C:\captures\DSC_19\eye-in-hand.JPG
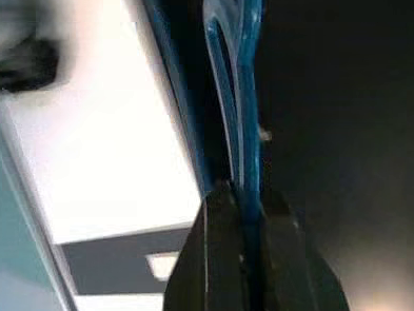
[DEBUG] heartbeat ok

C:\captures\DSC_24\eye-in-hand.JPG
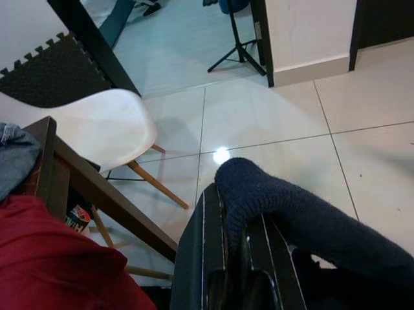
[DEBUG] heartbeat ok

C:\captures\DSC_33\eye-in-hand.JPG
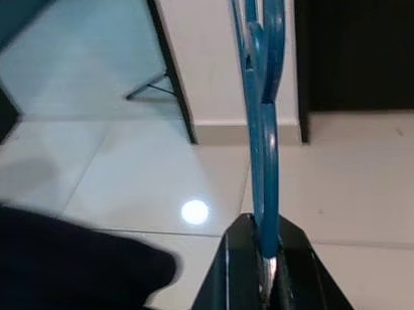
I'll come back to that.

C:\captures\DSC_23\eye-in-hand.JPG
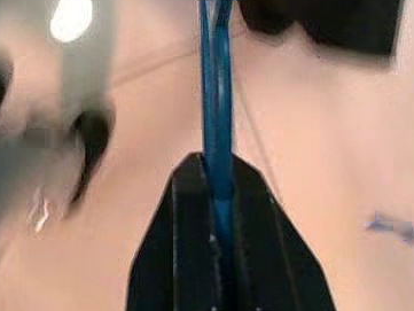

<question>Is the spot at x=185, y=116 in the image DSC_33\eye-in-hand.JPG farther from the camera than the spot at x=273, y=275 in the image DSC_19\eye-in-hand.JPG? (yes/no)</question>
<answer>yes</answer>
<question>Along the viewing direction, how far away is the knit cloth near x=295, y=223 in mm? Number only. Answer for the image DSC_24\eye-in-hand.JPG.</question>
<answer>84</answer>
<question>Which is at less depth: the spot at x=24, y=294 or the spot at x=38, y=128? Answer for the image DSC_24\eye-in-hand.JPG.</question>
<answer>spot at x=24, y=294</answer>
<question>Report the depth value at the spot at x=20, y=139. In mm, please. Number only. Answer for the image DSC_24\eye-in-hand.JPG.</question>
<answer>365</answer>
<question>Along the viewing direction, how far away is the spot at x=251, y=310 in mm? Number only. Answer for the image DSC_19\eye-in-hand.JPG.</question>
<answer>73</answer>
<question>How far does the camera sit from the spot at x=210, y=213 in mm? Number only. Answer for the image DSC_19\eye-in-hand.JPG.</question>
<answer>86</answer>
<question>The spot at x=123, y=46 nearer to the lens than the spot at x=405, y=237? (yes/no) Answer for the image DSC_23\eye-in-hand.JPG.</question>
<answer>yes</answer>
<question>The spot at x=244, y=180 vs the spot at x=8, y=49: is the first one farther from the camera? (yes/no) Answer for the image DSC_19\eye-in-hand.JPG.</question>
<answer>no</answer>
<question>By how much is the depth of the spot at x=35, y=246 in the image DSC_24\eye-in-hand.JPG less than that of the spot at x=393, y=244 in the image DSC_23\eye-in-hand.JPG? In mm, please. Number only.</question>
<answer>521</answer>
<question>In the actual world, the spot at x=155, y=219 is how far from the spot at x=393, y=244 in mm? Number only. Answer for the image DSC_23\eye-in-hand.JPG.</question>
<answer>774</answer>
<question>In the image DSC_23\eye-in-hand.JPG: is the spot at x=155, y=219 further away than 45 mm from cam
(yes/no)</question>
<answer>yes</answer>
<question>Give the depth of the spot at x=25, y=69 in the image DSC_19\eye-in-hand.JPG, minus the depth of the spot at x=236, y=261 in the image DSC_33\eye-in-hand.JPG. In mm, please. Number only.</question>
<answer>843</answer>
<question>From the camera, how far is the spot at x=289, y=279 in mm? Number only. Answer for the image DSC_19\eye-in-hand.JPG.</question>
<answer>72</answer>
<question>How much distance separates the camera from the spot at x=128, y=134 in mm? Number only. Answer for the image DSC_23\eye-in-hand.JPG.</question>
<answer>689</answer>
